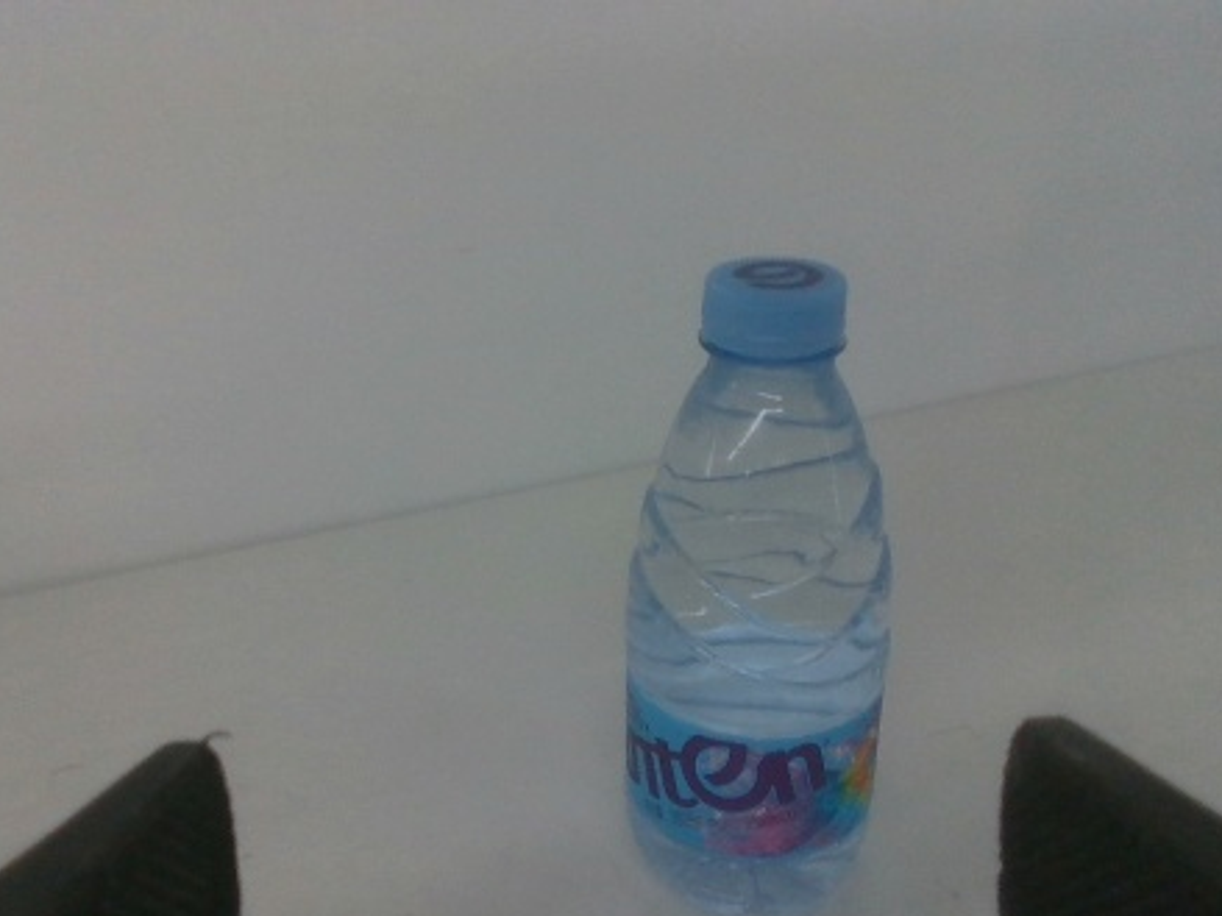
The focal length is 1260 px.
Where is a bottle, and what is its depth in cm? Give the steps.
Pixel: (758, 641)
Edge pixels: (630, 586), (889, 586)
Size in pixels = 889 - 630 = 259 px
Actual size: about 6.1 cm
Depth = focal length * actual size / size in pixels = 1260 * 6.1 / 259 = 29.7 cm
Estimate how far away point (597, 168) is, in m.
0.495
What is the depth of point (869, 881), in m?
0.335
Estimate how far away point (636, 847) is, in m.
0.348
